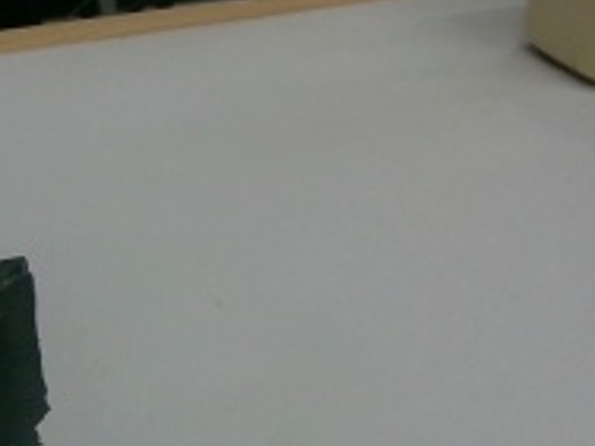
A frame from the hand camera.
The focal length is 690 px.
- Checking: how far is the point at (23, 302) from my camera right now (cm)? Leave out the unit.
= 8.3
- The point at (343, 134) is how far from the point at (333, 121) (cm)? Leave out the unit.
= 1.3
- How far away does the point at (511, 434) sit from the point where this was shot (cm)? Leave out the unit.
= 18.6
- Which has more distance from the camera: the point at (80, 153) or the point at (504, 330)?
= point at (80, 153)
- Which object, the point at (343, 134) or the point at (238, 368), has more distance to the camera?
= point at (343, 134)
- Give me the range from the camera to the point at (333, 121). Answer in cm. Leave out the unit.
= 33.4
